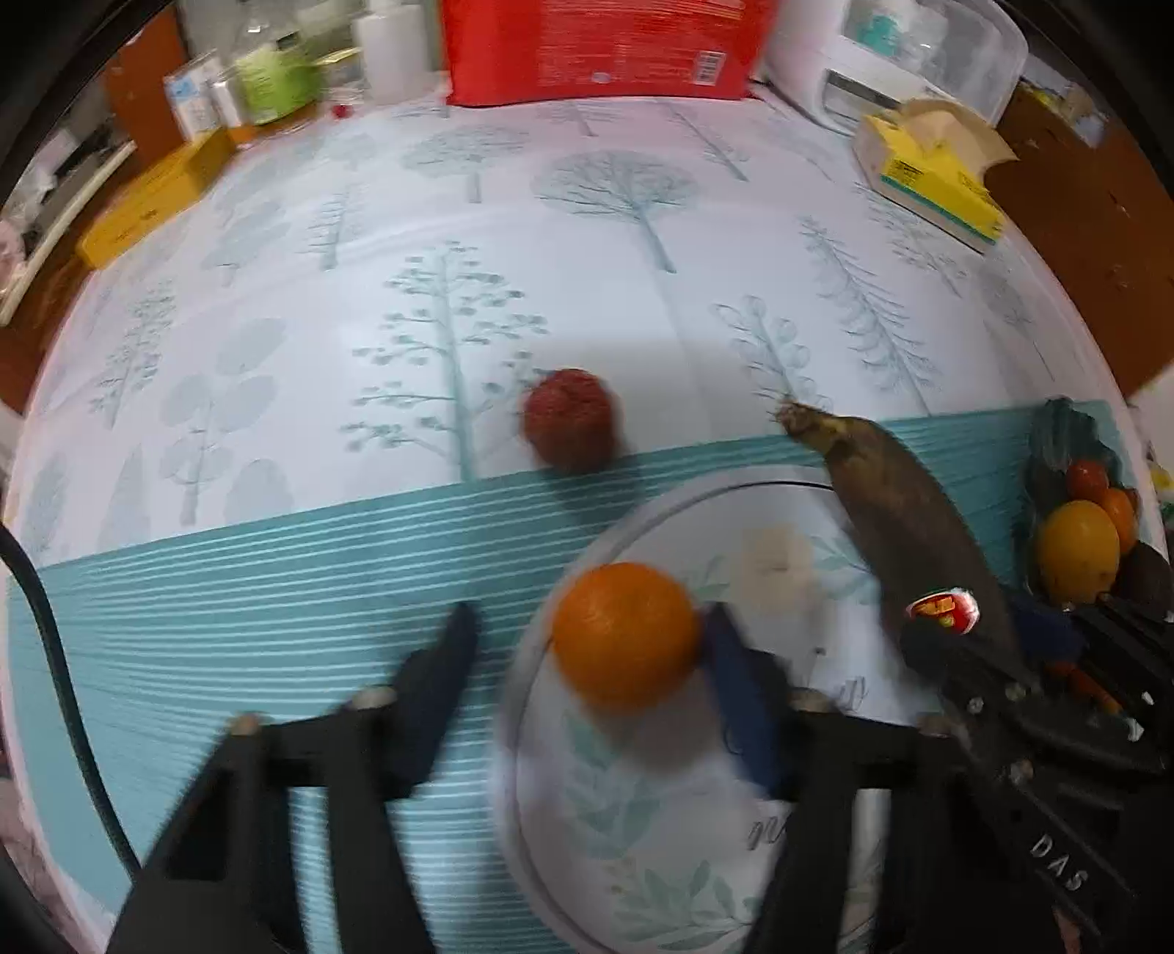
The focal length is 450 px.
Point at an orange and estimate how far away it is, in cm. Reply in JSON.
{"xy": [625, 630], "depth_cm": 9.9}
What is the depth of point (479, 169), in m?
0.212
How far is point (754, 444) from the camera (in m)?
0.156
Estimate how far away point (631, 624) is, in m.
0.100
